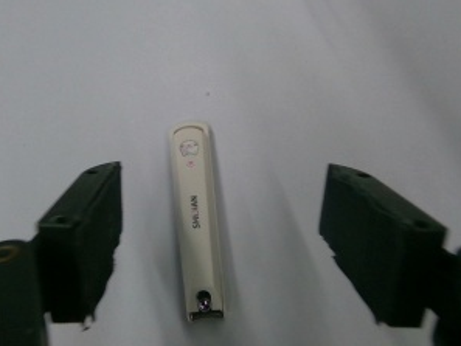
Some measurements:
(1) width of the cream nail clipper? [inches]
Solution: 0.6 inches
(2) What is the true length of the cream nail clipper, not its size in pixels? [inches]
Solution: 2.8 inches
(3) What distance separates the cream nail clipper from the camera? [inches]
Solution: 4.7 inches
